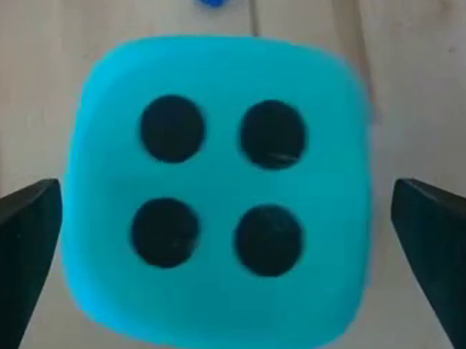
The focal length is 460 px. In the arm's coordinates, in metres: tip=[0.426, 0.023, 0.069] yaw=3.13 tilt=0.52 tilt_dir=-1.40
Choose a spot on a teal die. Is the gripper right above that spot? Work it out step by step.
Teal die: pixel (218, 197)
Going straight down, the gripper lands at: (230, 195)
Gap right in the picture ≈ -0.002 m
Gap up in the picture ≈ -0.001 m
Picture right, in the arm's axes = (cos(yaw), sin(yaw)) = (cos(3.13), sin(3.13)) = (-1.000, 0.012)
Picture up, in the arm's axes = (-sin(yaw), cos(yaw)) = (-0.012, -1.000)
Move = gap right × picture right + gap up × picture up = -0.002 × (-1.000, 0.012) + (-0.001) × (-0.012, -1.000) = (0.002, 0.001) m
Goal = tip + move = (0.426, 0.023) + (0.002, 0.001) = (0.428, 0.024) m
Distance to move = √(0.002² + 0.001²) = 0.002 m
Lined up (within 0.02 m)? 0.002 < 0.02, so yes
